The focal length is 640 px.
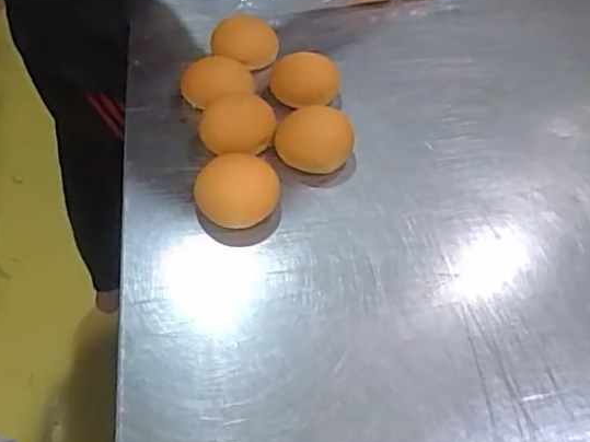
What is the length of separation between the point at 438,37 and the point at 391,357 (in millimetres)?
547

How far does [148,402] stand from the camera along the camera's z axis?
53.7 cm

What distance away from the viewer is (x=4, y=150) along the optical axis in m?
1.979

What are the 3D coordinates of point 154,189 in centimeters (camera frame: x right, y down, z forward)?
(-15.6, -3.5, 71.3)

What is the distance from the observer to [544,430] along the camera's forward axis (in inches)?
21.14

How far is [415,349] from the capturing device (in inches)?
23.18

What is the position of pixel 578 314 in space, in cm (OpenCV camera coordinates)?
(27.0, 8.9, 61.6)

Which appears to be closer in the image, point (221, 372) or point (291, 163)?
point (221, 372)

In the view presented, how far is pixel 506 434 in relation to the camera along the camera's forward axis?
1.751 ft

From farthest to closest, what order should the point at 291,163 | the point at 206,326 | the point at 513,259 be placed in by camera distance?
the point at 291,163 > the point at 513,259 > the point at 206,326

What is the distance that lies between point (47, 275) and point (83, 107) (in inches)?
32.06

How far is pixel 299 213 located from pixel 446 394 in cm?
24.4

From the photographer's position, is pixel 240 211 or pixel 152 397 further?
pixel 240 211

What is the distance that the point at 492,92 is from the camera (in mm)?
867

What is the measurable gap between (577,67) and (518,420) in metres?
0.605

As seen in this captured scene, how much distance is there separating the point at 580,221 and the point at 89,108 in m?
0.763

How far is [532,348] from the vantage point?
23.11 inches

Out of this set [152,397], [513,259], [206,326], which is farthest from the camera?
[513,259]

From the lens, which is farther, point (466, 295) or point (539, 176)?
point (539, 176)

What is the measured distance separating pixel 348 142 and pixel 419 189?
96 millimetres

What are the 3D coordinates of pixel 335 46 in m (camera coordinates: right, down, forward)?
(0.058, -0.254, 0.929)

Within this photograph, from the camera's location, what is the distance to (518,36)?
983 mm

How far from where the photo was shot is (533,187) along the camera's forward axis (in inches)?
29.08
